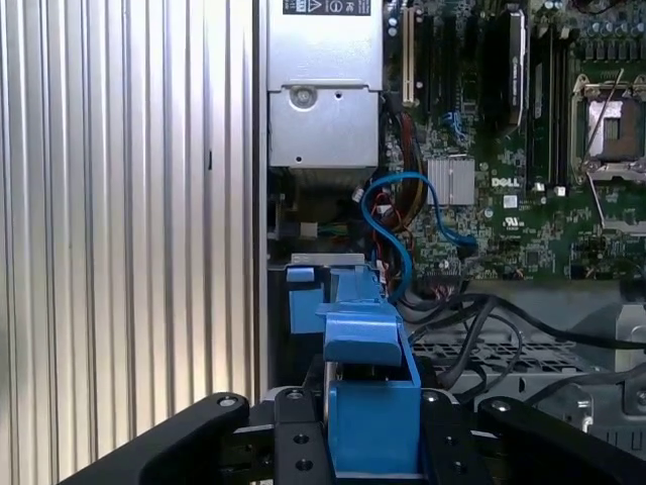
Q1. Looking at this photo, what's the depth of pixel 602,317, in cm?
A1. ~32 centimeters

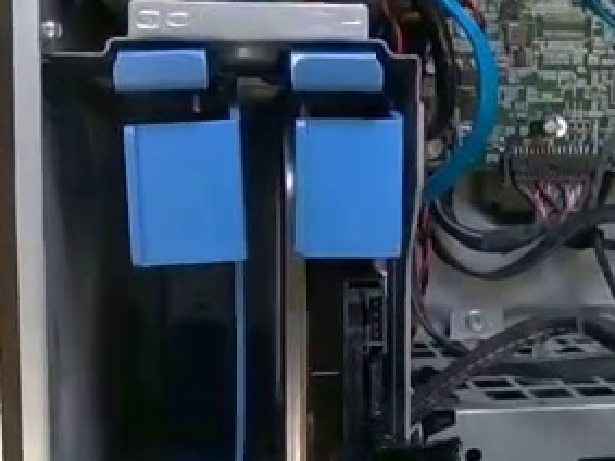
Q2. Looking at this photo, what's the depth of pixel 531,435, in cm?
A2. ~23 centimeters

